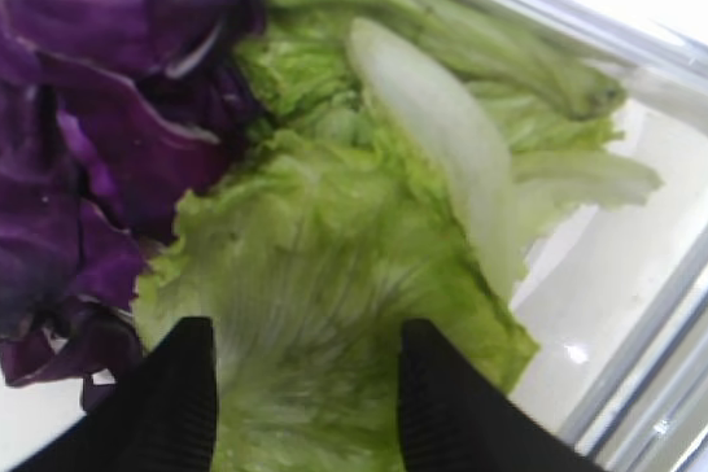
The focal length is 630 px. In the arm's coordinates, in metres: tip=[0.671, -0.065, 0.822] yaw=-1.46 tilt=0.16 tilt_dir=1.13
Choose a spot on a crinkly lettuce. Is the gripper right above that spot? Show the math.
Crinkly lettuce: pixel (332, 252)
Going straight down, the gripper lands at: (314, 338)
Gap right in the image ≈ 0.003 m
Gap up in the image ≈ 0.021 m
Image right, in the arm's axes = (cos(yaw), sin(yaw)) = (cos(-1.46), sin(-1.46)) = (0.111, -0.994)
Image up, in the arm's axes = (-sin(yaw), cos(yaw)) = (0.994, 0.111)
Move = gap right · image right + gap up · image up = 0.003 · (0.111, -0.994) + 0.021 · (0.994, 0.111) = (0.021, -0.001) m
Target = tip + move = (0.671, -0.065) + (0.021, -0.001) = (0.692, -0.066) m
Distance to move = √(0.021² + (-0.001)²) = 0.021 m
Lined up (within 0.02 m)? 0.021 ≥ 0.02, so no
